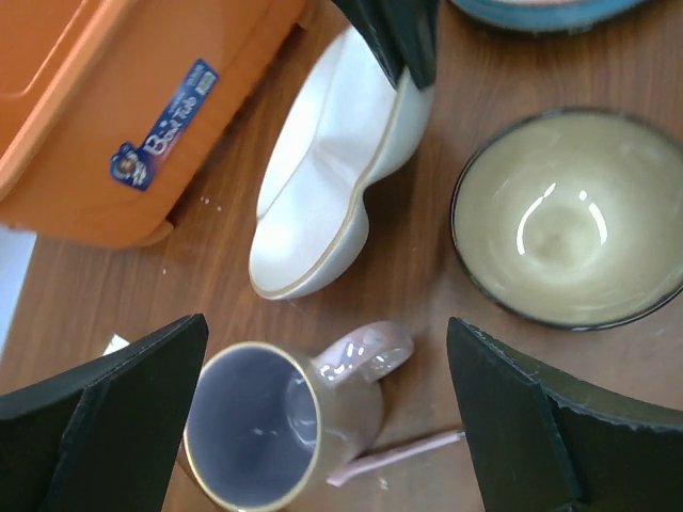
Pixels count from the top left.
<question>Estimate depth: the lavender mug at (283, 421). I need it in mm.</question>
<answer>Roughly 303 mm.</answer>
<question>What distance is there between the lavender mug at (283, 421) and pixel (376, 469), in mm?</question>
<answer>Roughly 76 mm.</answer>
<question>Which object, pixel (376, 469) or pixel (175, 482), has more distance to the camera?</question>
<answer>Pixel (175, 482).</answer>
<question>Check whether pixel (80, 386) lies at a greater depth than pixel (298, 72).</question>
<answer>No.</answer>
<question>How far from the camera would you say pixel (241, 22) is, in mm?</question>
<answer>Roughly 339 mm.</answer>
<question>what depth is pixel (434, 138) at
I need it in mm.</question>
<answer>Roughly 338 mm.</answer>
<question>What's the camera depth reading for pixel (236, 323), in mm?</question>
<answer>Roughly 371 mm.</answer>
